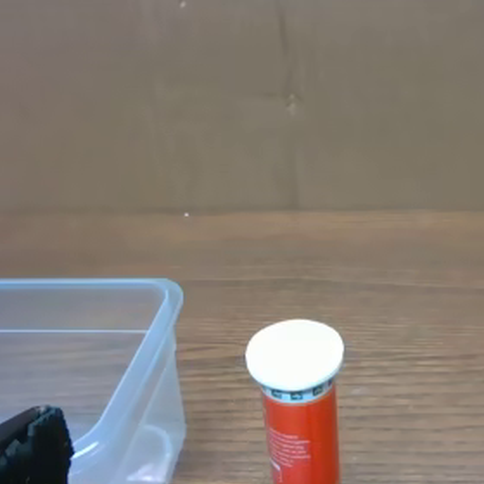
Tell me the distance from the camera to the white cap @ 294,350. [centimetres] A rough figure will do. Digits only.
20
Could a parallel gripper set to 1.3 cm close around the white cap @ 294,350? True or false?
False
